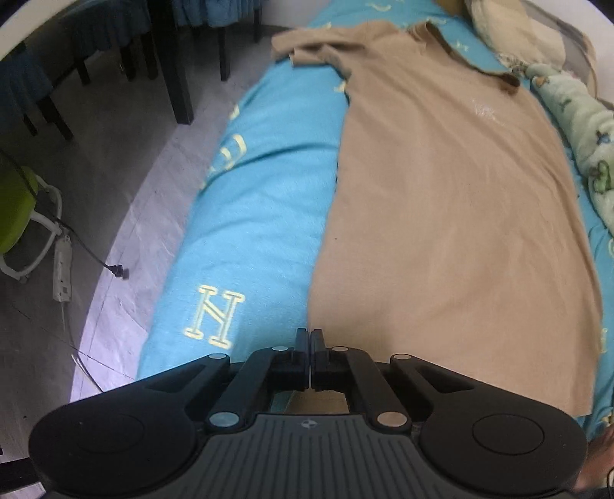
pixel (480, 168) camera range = 32.0 centimeters
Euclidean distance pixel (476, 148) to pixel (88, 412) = 45.7 centimeters
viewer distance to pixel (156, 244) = 64.2 centimeters
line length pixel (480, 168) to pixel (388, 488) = 39.6 centimeters
